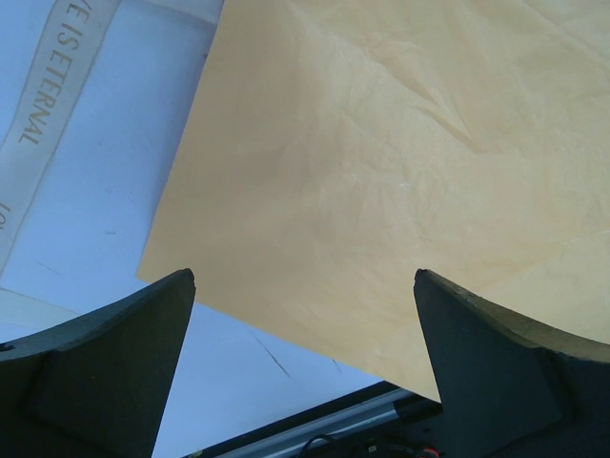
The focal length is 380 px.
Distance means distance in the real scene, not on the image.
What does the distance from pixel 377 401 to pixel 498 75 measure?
0.255m

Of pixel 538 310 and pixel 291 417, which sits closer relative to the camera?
pixel 538 310

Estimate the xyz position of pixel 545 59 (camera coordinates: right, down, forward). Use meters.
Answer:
(0.125, -0.092, 0.195)

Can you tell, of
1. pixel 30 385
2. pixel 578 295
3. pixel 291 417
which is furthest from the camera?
pixel 291 417

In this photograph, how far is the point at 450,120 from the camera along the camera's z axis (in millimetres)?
206

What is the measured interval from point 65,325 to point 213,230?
0.147 m

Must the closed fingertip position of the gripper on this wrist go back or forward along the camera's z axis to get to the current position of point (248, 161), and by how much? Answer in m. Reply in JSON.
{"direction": "forward", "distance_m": 0.064}

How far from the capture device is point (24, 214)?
231mm

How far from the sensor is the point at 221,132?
206 mm

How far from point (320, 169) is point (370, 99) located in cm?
4.6

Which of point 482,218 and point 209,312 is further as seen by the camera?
point 209,312

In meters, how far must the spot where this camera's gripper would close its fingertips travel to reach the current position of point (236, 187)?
0.094

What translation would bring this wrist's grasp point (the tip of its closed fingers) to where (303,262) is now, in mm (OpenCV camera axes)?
(-2, 1, 95)

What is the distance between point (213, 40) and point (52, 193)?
137 millimetres

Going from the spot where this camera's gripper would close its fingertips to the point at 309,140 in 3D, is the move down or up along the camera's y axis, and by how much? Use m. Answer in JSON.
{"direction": "up", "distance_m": 0.069}

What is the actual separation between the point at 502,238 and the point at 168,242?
216mm

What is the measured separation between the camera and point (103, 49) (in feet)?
0.625

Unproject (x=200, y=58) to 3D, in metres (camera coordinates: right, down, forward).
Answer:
(-0.056, -0.092, 0.193)

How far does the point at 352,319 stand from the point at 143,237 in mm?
152

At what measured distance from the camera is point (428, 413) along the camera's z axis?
0.322 meters

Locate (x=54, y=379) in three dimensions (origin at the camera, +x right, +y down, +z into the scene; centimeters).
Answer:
(-4.6, 2.6, 6.8)

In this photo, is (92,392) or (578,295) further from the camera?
(578,295)

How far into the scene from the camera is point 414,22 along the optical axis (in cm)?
18.4

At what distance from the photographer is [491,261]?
24.9 centimetres

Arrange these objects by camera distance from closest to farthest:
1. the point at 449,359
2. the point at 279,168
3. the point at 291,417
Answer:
the point at 449,359 → the point at 279,168 → the point at 291,417

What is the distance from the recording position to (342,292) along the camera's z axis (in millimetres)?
256

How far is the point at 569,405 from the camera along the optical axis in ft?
0.201
